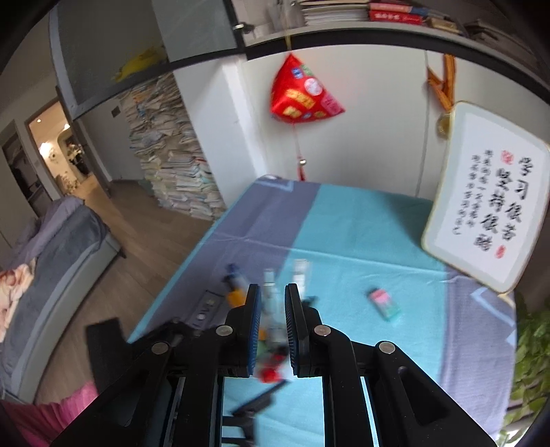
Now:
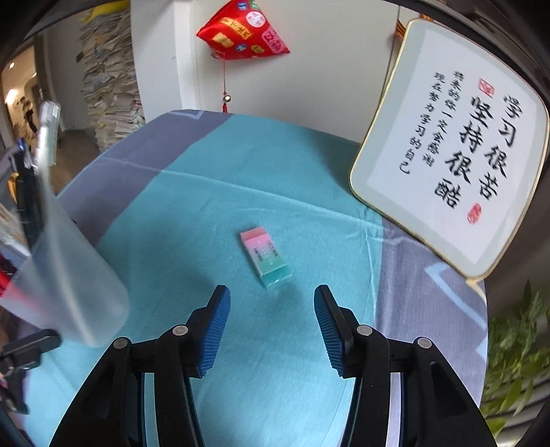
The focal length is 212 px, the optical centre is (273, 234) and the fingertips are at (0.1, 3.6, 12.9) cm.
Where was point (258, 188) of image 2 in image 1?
[369, 259]
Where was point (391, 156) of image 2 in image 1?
[448, 224]
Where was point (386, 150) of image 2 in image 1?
[445, 220]
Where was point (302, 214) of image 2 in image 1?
[400, 274]
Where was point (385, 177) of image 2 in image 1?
[445, 238]
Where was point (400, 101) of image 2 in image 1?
[453, 184]
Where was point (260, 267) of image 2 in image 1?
[387, 313]
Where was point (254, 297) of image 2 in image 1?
[384, 329]
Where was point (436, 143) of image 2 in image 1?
[475, 211]
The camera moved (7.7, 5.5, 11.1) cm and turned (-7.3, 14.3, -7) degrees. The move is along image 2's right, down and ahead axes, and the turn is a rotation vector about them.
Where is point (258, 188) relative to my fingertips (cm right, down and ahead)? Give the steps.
Same point in image 1: (369, 259)
Lens distortion: too large to triangulate
Estimated depth ≈ 20.6 cm
Right of the camera = (x − centre x) × depth ÷ focal length = (258 − 273) × 20.6 ÷ 212 = -1.5 cm
Down from the camera = (y − centre y) × depth ÷ focal length = (188 − 234) × 20.6 ÷ 212 = -4.5 cm
From the fingertips = (right, down, depth) − fingertips = (-1.5, -4.5, 20.6) − (0.1, 3.6, 12.9) = (-1.6, -8.1, 7.7) cm
Between the fingers? no
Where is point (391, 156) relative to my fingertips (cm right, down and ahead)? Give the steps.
Same point in image 1: (448, 224)
Lens distortion: too large to triangulate
Estimated depth ≈ 17.0 cm
Right of the camera ≈ 11.3 cm
Down from the camera ≈ -7.5 cm
From the fingertips = (right, down, depth) − fingertips = (11.3, -7.5, 17.0) − (0.1, 3.6, 12.9) = (11.2, -11.1, 4.1) cm
Between the fingers? no
